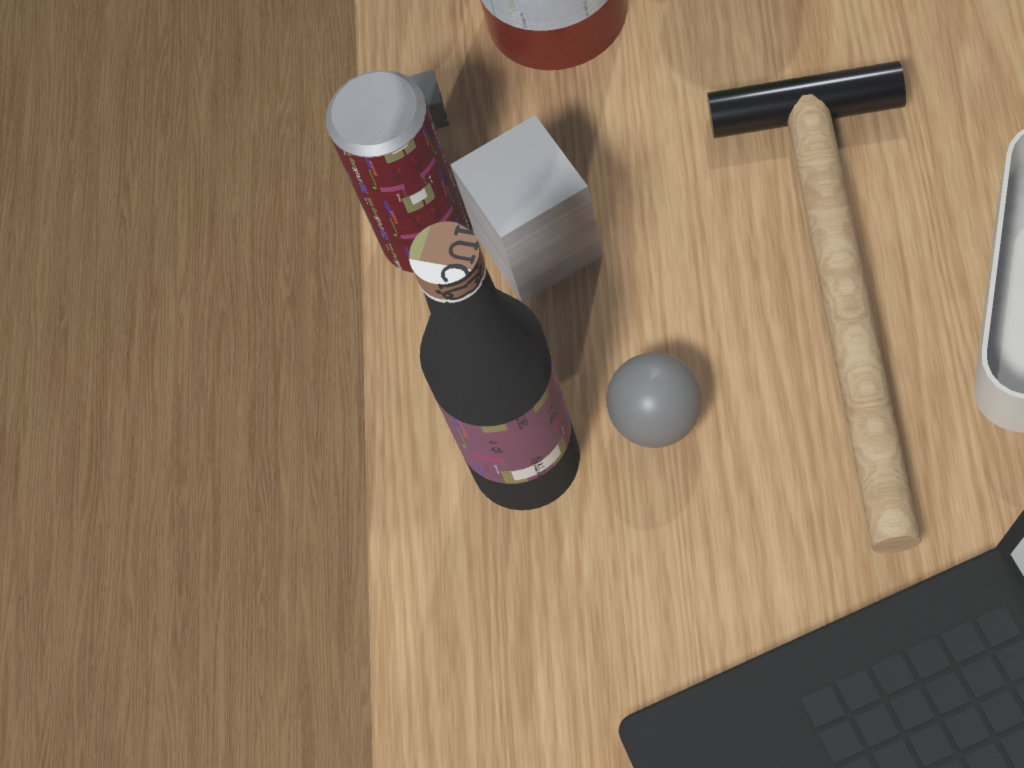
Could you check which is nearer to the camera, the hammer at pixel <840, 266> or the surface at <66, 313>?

the hammer at pixel <840, 266>

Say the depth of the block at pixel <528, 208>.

~87.8 centimetres

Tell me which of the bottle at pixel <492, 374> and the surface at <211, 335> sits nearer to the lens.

the bottle at pixel <492, 374>

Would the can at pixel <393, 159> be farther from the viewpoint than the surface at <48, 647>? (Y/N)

N

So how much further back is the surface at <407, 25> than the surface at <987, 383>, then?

~19.6 centimetres

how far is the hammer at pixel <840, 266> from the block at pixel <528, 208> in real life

~17.2 centimetres

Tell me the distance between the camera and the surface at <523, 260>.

~90.4 centimetres

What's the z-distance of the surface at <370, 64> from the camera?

~102.9 centimetres

